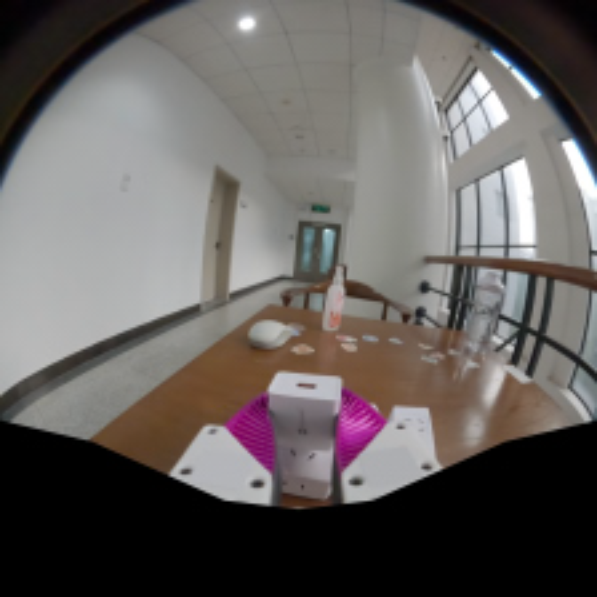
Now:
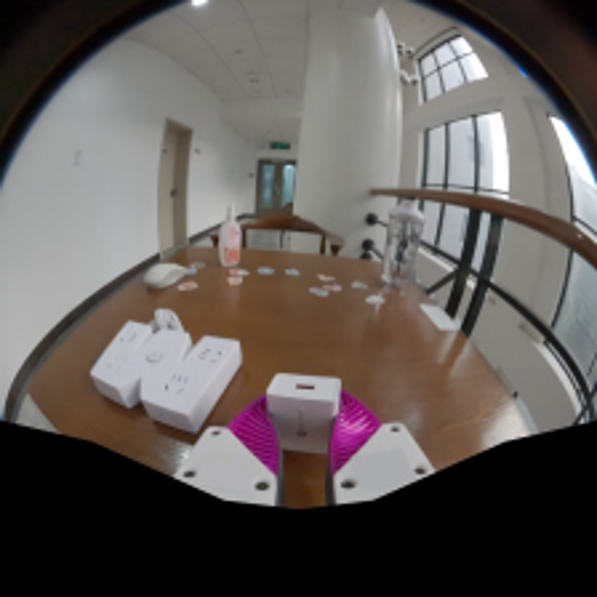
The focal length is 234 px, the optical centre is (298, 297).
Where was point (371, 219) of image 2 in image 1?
[424, 287]
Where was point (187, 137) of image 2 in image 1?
[235, 189]
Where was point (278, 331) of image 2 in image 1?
[424, 398]
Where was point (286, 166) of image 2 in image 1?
[325, 230]
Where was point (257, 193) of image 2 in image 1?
[296, 256]
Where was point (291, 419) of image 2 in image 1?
moved
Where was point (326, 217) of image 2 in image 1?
[382, 284]
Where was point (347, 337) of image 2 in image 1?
[473, 397]
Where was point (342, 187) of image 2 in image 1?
[398, 255]
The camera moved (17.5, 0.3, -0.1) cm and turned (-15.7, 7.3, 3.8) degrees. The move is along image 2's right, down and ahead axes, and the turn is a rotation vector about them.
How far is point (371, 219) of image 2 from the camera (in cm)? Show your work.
Match in image 1: (424, 287)
Lens distortion: too large to triangulate
Depth by eye ~ 144.2 cm
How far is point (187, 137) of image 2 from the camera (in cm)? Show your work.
Match in image 1: (235, 189)
Lens distortion: too large to triangulate
Depth by eye ~ 272.3 cm
